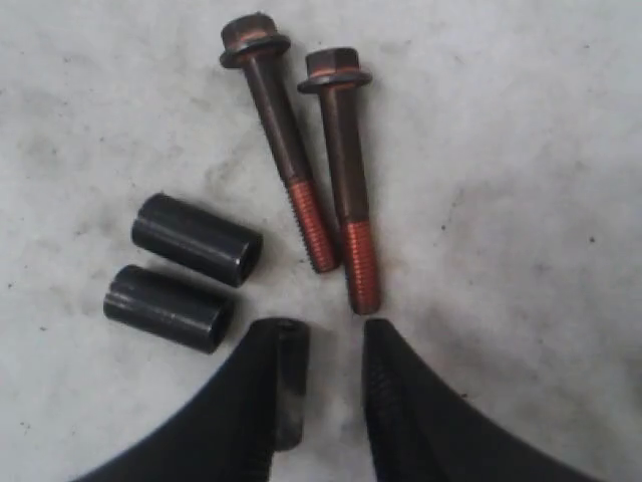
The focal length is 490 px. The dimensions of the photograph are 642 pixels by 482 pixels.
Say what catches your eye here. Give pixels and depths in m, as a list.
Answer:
- white cloth [502, 251]: 0.137 m

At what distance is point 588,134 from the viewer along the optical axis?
13.1 cm

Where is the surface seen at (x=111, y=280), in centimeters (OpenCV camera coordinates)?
(-6.8, 2.0, 16.2)

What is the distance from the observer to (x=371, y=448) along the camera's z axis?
4.26 inches

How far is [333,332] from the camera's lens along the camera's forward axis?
0.487ft

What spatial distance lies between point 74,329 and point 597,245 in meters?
0.162

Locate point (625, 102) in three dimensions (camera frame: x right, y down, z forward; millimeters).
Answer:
(78, -30, 128)

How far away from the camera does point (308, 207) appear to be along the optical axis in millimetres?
139

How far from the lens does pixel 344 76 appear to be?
0.127 meters

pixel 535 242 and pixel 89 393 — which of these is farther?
pixel 89 393

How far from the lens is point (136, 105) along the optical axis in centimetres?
15.5

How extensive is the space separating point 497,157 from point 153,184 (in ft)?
0.337

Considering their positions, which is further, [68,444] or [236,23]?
[68,444]

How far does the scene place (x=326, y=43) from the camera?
14.2 centimetres

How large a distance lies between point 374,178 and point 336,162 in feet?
0.046

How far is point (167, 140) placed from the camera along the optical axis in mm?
154
